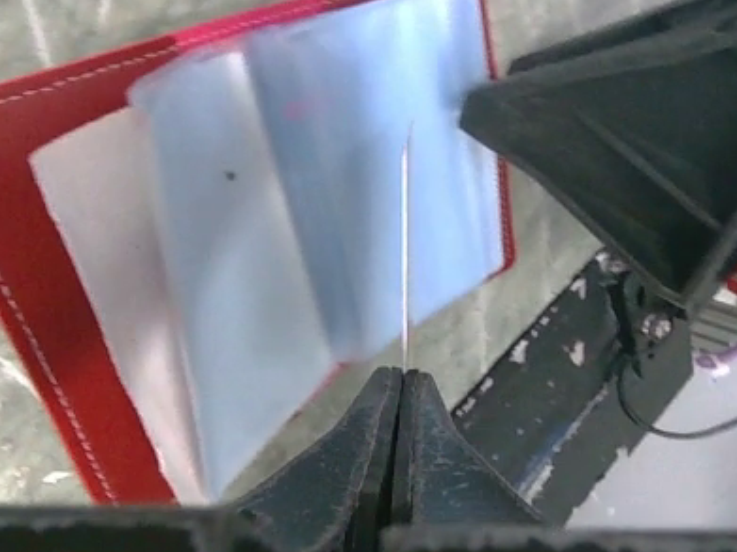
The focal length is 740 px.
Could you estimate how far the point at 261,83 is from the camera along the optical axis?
0.590 feet

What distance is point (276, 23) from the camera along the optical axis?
0.185m

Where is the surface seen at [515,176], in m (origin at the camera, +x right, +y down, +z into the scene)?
(0.052, -0.035, 0.260)

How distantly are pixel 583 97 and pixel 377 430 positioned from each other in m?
0.109

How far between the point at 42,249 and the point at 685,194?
14.2 centimetres

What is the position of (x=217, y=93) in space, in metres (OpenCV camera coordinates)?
(-0.034, -0.042, 0.173)

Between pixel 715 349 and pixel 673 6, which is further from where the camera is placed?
pixel 715 349

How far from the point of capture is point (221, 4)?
17.8 centimetres

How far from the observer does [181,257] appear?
0.561ft

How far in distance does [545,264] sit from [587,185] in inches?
3.89

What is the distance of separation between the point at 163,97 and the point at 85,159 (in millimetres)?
22

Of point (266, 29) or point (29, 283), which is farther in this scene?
point (266, 29)

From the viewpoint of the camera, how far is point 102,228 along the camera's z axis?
160 mm

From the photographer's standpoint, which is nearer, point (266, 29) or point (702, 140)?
point (702, 140)

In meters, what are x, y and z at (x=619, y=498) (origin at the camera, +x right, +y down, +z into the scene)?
(0.133, 0.118, 0.377)

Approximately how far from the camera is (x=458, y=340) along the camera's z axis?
0.263 meters

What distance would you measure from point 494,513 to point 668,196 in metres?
0.122

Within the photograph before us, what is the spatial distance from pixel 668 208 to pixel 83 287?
13.5 centimetres

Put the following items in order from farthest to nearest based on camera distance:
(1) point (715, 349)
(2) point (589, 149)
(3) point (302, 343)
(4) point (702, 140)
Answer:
(1) point (715, 349)
(3) point (302, 343)
(2) point (589, 149)
(4) point (702, 140)

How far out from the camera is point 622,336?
13.01 inches

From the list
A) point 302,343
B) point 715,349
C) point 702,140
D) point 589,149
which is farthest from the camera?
point 715,349

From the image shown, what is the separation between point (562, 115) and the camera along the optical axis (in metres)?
0.183

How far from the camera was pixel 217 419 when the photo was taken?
0.181 meters
